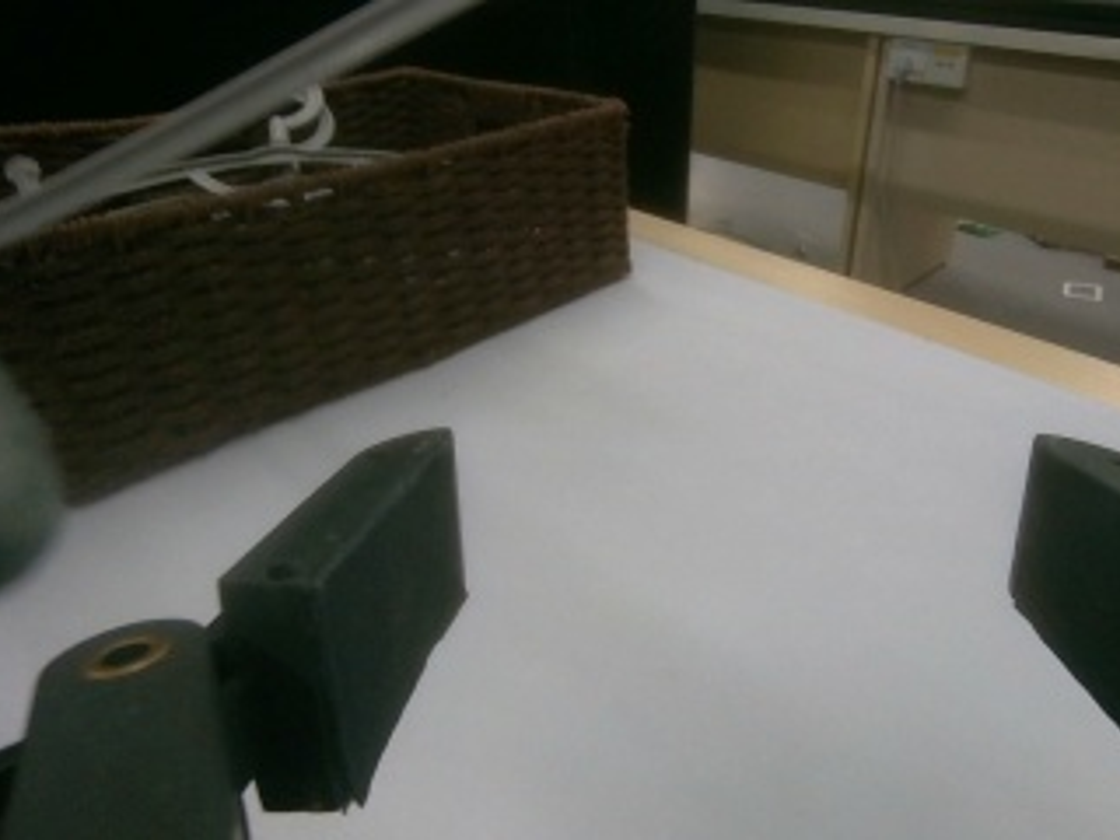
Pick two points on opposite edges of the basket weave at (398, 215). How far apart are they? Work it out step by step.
Real size ≈ 36.0 cm
Edges: (21, 386), (624, 114)
Apparent size = √((624 − 21)² + (386 − 114)²) = 662 px
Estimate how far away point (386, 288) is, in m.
0.420
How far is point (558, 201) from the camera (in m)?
0.490
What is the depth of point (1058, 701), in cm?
26.1
